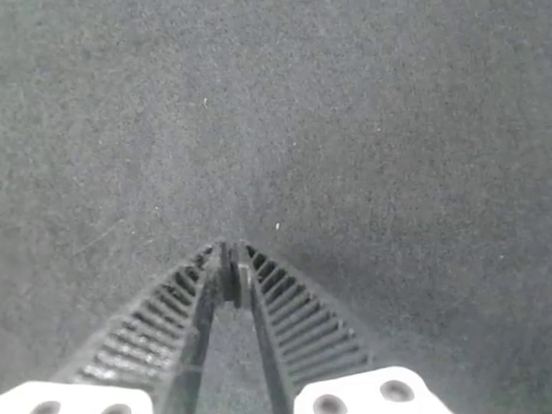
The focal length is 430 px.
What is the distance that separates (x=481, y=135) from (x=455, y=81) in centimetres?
1.9

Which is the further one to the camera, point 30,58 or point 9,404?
point 30,58

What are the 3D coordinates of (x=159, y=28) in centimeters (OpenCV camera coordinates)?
(-4.0, -6.1, 14.5)

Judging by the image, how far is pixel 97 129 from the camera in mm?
147

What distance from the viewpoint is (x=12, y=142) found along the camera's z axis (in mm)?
149

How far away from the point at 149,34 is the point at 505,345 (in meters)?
0.15

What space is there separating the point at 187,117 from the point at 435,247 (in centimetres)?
9.0

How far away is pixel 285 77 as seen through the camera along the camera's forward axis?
0.464ft

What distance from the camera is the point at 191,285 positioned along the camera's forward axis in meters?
0.11

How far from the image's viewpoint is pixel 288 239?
141 millimetres

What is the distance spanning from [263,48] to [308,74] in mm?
18

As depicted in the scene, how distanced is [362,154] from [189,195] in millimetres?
58

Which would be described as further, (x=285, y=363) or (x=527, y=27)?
(x=527, y=27)

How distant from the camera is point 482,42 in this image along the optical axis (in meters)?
0.14

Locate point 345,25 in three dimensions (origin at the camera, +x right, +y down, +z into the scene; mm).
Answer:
(23, -59, 140)

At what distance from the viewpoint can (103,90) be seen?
147 mm

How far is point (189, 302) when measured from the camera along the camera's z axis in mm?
101

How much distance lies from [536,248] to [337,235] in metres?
0.06

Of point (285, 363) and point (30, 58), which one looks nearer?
point (285, 363)

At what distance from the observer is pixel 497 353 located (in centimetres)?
13.5

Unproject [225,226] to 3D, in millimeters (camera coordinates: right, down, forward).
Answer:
(-17, 7, 143)
